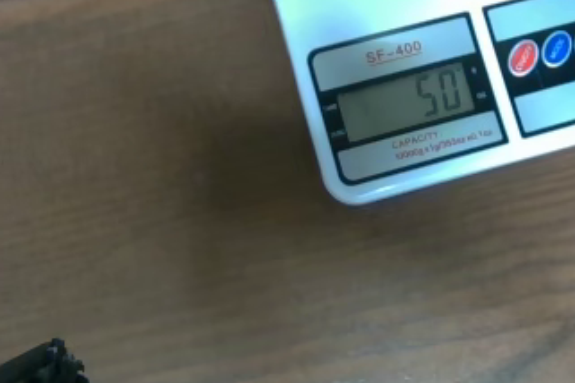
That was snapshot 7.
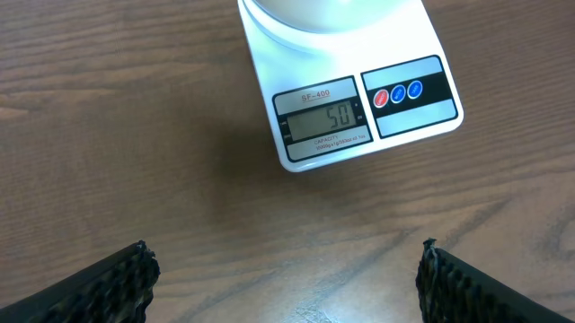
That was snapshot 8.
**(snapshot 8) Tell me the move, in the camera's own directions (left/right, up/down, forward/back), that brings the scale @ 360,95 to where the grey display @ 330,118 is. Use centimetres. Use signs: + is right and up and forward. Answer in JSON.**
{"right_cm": -2.4, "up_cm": -1.8, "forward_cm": -0.3}

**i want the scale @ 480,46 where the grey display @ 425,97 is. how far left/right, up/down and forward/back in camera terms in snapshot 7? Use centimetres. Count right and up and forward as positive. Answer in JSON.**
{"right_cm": -2.2, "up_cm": -2.1, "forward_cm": -0.3}

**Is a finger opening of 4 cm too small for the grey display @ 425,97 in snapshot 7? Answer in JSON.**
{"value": false}

